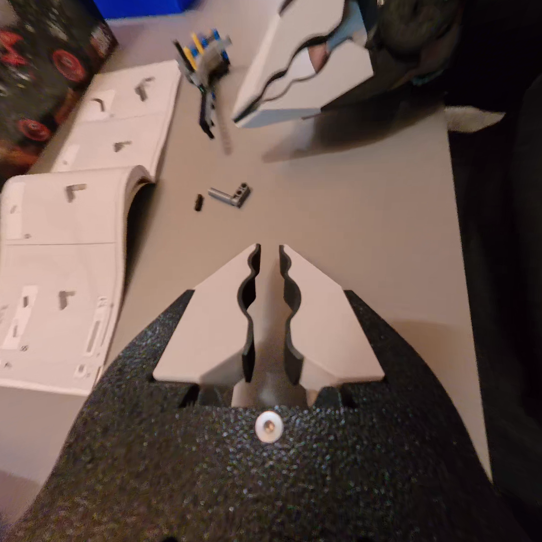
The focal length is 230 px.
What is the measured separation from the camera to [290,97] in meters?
0.162

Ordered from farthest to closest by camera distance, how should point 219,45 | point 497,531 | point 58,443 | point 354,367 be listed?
point 219,45 > point 58,443 > point 354,367 > point 497,531

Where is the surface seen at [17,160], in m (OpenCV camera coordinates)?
(-0.278, -0.121, 0.249)

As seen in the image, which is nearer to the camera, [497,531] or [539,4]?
[497,531]

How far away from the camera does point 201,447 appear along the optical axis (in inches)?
1.84

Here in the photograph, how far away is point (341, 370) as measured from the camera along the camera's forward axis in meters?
0.066

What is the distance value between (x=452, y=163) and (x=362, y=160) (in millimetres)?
84

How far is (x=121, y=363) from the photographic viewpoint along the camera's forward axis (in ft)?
0.220

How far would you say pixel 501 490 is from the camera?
0.147 metres

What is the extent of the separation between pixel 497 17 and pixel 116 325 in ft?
1.249

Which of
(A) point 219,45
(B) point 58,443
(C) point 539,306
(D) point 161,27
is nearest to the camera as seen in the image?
(C) point 539,306

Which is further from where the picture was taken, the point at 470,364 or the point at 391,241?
the point at 391,241

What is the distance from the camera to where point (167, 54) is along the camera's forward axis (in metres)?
0.305

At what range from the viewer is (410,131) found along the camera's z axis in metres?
0.205

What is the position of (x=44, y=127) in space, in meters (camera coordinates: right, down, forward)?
(-0.266, -0.169, 0.267)

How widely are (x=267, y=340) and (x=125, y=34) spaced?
49.4 cm

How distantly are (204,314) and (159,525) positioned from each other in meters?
0.054

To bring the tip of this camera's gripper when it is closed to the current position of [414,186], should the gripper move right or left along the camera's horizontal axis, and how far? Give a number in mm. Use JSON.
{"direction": "right", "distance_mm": 117}

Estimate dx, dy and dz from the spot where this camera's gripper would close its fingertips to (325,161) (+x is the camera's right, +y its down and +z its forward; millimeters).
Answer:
(50, -85, 54)

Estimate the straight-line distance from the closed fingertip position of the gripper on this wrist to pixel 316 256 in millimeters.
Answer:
42

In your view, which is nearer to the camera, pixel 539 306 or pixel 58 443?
pixel 539 306

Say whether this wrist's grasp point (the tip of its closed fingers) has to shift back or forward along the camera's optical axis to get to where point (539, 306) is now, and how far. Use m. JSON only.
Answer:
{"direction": "back", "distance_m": 0.026}

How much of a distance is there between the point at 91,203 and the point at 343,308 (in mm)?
217

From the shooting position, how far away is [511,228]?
0.486ft

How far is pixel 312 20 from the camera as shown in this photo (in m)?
0.143

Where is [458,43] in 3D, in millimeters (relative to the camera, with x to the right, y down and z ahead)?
(153, -187, 186)

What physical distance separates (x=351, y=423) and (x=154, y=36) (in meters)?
0.497
